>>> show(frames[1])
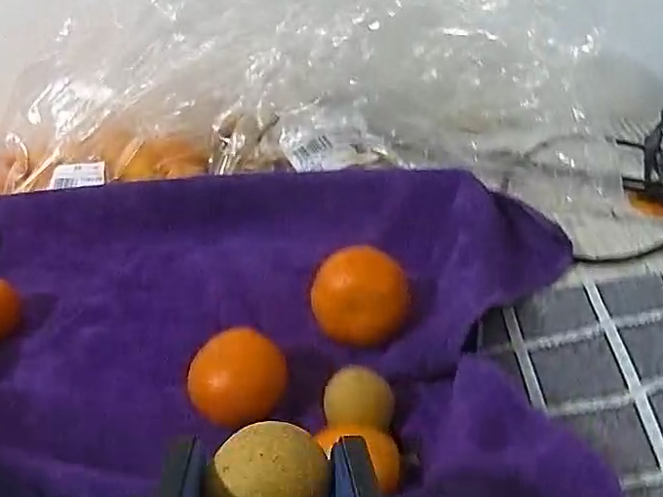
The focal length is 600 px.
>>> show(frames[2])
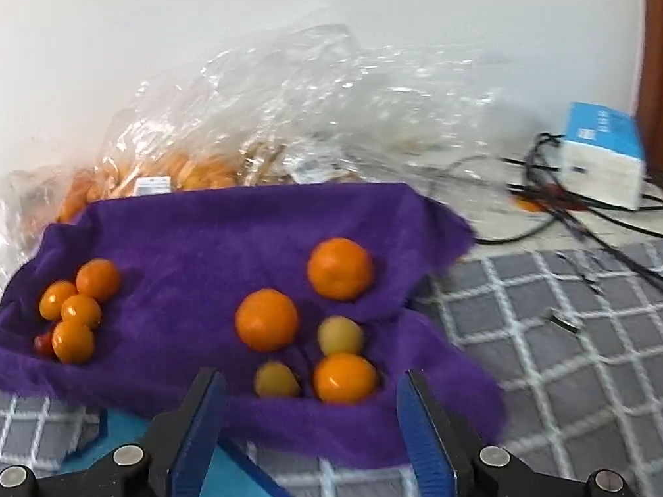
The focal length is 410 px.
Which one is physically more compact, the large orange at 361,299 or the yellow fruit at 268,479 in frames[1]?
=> yellow fruit
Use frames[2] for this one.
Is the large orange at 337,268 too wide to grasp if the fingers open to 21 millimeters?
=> yes
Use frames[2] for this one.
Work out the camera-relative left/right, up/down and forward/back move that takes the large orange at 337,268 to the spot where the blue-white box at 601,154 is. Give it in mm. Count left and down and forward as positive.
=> [-256, -108, +36]
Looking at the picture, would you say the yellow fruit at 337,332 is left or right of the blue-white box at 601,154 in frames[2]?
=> left
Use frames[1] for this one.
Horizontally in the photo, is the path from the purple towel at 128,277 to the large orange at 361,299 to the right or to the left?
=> right
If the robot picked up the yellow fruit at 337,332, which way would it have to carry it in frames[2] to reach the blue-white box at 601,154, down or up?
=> up
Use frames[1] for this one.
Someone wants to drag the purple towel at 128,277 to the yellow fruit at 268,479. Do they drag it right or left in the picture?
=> right
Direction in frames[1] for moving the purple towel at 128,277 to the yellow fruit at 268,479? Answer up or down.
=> down
